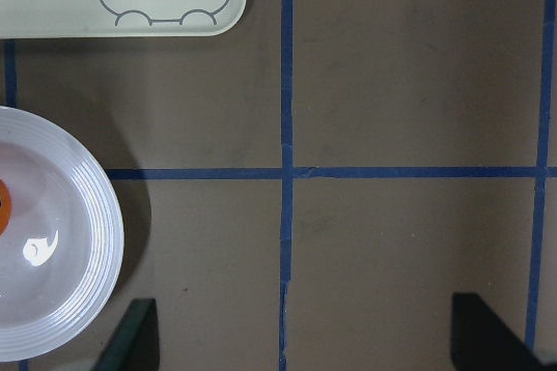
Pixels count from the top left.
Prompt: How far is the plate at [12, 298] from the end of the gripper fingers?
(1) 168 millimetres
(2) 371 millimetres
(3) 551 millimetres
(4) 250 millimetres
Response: (2) 371 millimetres

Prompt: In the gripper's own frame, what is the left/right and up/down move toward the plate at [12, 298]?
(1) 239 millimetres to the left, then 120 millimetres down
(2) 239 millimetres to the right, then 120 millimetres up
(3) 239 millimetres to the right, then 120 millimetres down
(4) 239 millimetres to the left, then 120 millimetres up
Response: (1) 239 millimetres to the left, then 120 millimetres down

